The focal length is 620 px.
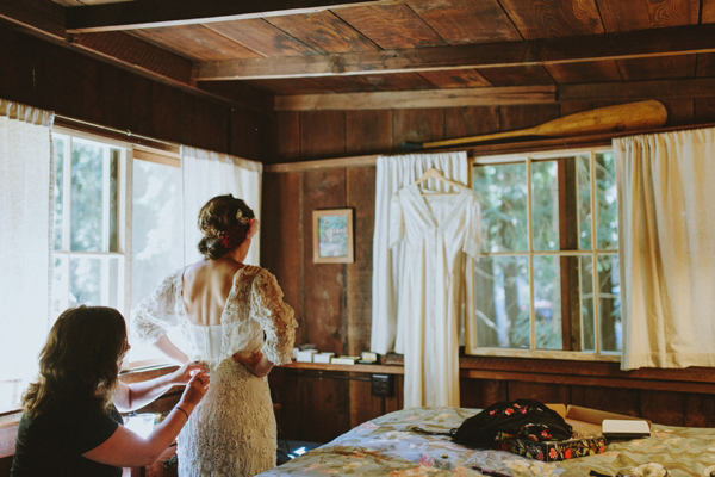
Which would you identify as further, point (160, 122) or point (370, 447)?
point (160, 122)

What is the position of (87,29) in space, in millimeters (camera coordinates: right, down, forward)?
(-1247, -966, 2887)

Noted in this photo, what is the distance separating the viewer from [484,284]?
18.5 ft

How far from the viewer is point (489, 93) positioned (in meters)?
4.12

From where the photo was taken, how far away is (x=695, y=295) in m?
3.50

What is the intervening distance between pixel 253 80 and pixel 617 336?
3316mm

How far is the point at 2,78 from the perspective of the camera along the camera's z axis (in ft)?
9.50

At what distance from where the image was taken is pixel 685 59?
335 cm

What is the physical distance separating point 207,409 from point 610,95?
9.84 feet

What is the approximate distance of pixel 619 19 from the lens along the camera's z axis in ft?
9.43

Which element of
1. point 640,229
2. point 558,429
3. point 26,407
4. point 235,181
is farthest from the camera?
point 235,181

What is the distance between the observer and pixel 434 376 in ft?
13.3

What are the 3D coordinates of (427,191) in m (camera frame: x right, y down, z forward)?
(0.47, -0.32, 4.18)

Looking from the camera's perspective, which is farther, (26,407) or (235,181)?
(235,181)

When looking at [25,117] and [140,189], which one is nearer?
[25,117]

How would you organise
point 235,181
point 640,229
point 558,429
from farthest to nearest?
point 235,181
point 640,229
point 558,429

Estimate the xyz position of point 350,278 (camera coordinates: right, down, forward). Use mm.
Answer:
(-47, 285, 4469)

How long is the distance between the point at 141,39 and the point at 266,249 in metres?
1.85

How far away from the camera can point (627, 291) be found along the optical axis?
3609 millimetres

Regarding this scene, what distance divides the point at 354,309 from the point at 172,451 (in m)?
1.69

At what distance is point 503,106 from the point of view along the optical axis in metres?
4.12

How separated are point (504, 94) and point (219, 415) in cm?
277

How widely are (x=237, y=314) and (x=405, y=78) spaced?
7.26 feet
